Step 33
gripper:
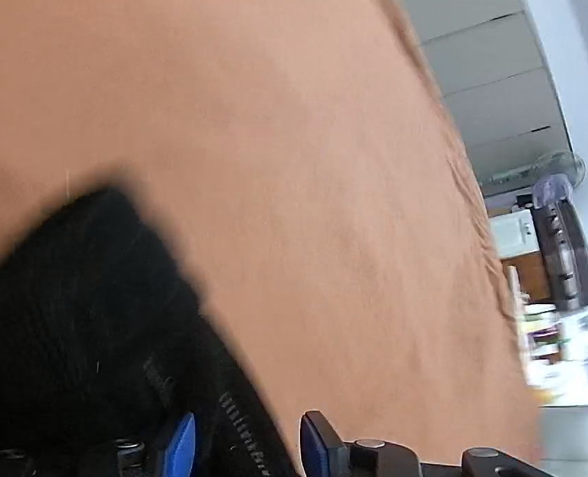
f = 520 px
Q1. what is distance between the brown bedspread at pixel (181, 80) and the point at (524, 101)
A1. ~327.2 centimetres

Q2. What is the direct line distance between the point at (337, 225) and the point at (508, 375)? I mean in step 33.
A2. ~90.7 centimetres

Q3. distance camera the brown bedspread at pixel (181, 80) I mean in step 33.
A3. ~26.5 centimetres

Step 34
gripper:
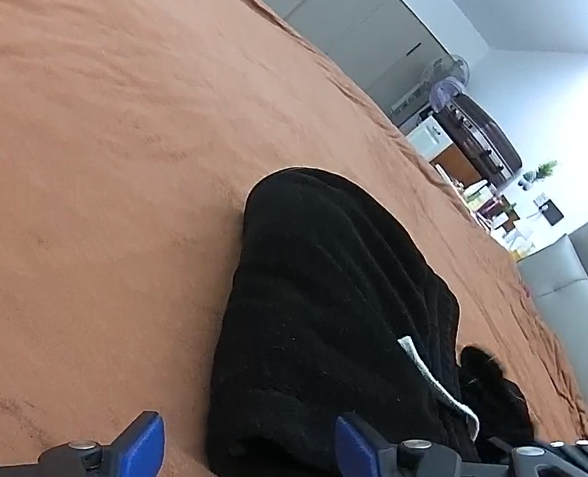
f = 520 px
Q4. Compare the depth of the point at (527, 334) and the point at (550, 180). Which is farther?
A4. the point at (550, 180)

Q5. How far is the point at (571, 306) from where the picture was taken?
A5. ~172.5 centimetres

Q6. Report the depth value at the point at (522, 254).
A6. ~222.2 centimetres

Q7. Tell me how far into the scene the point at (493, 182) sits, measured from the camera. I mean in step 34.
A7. ~259.6 centimetres

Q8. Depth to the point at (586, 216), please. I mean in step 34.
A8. ~216.2 centimetres

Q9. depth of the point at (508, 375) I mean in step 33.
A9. ~110.8 centimetres

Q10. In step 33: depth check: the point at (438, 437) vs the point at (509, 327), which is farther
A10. the point at (509, 327)

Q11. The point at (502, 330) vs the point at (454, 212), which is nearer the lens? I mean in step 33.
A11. the point at (454, 212)

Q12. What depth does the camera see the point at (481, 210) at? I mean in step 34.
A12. ~237.1 centimetres

